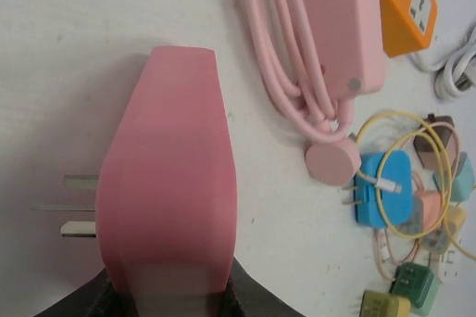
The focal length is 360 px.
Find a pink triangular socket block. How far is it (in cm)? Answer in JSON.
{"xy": [166, 220], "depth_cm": 7.6}
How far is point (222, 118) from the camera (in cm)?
9.9
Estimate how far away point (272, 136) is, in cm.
24.6
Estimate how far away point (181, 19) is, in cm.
19.6
